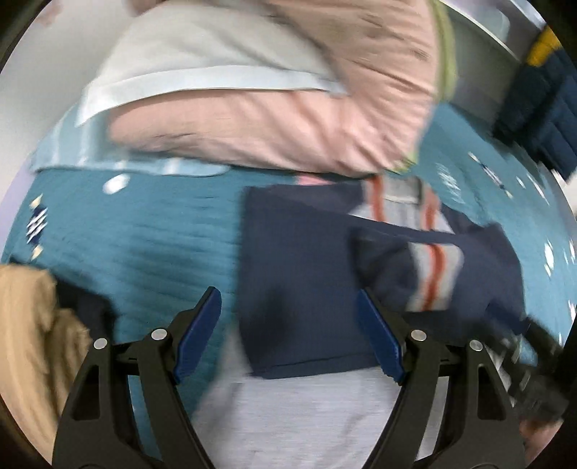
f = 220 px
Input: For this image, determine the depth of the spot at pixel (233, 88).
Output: 21.0 cm.
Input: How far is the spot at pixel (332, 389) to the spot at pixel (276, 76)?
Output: 33.8 cm.
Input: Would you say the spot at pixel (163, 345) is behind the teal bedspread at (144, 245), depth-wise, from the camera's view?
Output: Nope.
